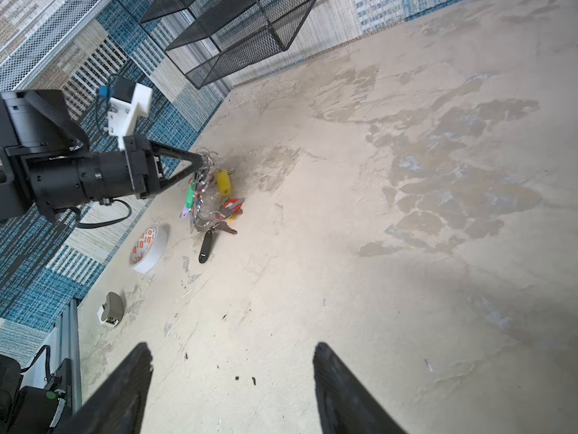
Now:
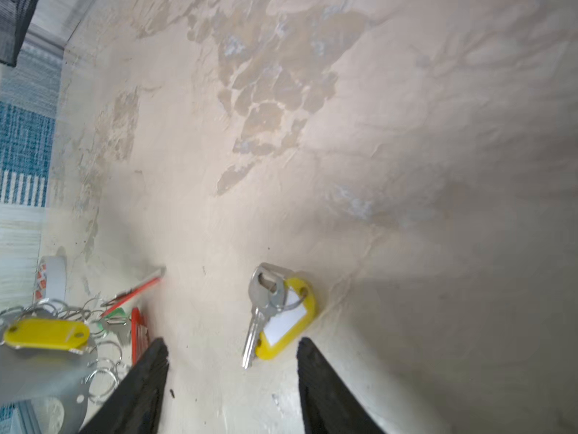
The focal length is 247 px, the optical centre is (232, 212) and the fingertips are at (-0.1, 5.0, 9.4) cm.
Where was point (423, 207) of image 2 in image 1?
[558, 341]
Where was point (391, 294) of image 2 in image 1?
[512, 390]
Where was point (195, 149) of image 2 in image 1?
[346, 215]
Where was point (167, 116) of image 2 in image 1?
[324, 180]
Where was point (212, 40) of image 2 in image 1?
[390, 150]
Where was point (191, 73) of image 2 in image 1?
[360, 163]
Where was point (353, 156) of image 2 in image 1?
[503, 282]
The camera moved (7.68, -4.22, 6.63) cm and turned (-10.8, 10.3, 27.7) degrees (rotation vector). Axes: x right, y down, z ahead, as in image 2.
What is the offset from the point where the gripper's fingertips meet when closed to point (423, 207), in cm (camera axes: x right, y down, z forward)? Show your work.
Match in image 1: (558, 341)
Lens distortion: small, but non-square pixels can throw off triangulation
Depth ≈ 9.3 cm
Right of the camera = (x - centre x) × depth / focal length = (423 - 232) × 9.3 / 247 = 7.2 cm
Down from the camera = (y - centre y) × depth / focal length = (207 - 212) × 9.3 / 247 = -0.2 cm
From the fingertips = (right, down, depth) - fingertips = (7.2, -0.2, 9.3) - (-0.1, 5.0, 9.4) = (7.3, -5.2, -0.1) cm
Is that point where the fingertips would close? no
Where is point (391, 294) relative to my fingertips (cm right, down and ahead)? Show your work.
Match in image 1: (512, 390)
Lens distortion: small, but non-square pixels can throw off triangulation
Depth ≈ 9.7 cm
Right of the camera ≈ 6.3 cm
Down from the camera ≈ 3.0 cm
From the fingertips = (right, down, depth) - fingertips = (6.3, 3.0, 9.7) - (-0.1, 5.0, 9.4) = (6.4, -2.0, 0.3) cm
Is that point where the fingertips would close? no
